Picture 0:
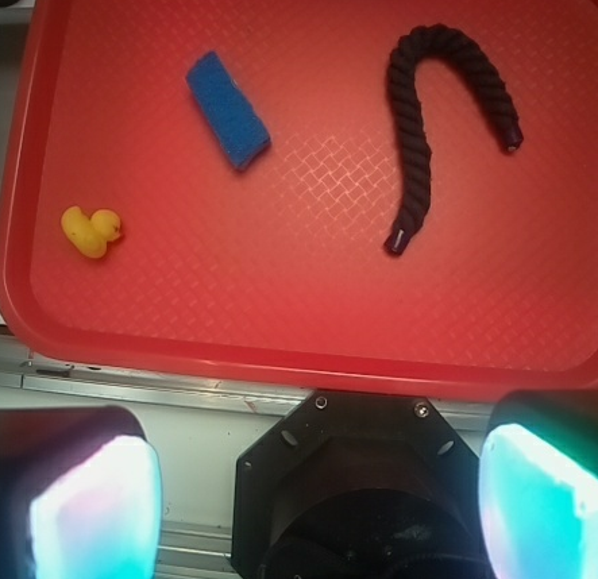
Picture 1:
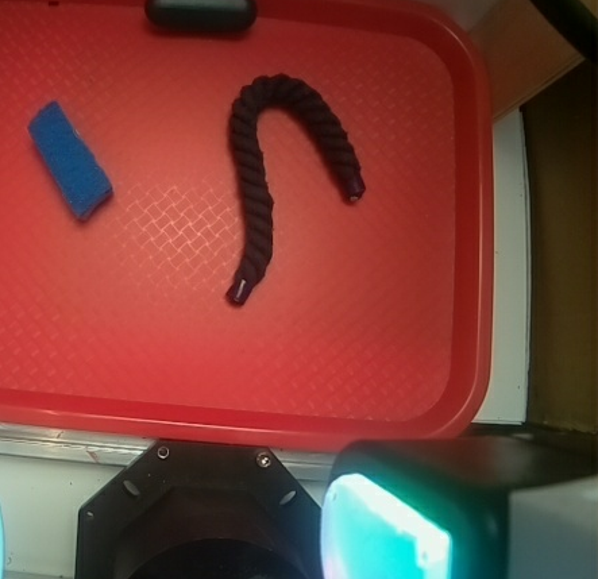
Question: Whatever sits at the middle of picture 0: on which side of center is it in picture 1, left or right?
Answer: left

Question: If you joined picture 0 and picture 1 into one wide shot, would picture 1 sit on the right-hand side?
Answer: yes

